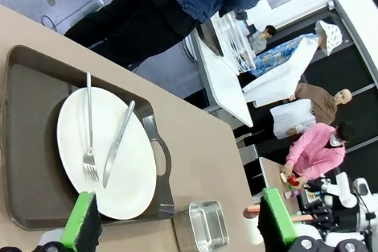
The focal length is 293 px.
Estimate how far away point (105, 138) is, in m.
0.539
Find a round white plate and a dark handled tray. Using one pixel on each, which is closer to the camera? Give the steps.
Round white plate: pixel (120, 169), depth ≈ 54.5 cm
Dark handled tray: pixel (27, 152), depth ≈ 39.0 cm
Compare the depths: 39.0 < 54.5
Answer: dark handled tray
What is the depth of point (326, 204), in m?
0.613
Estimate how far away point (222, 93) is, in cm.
151.2
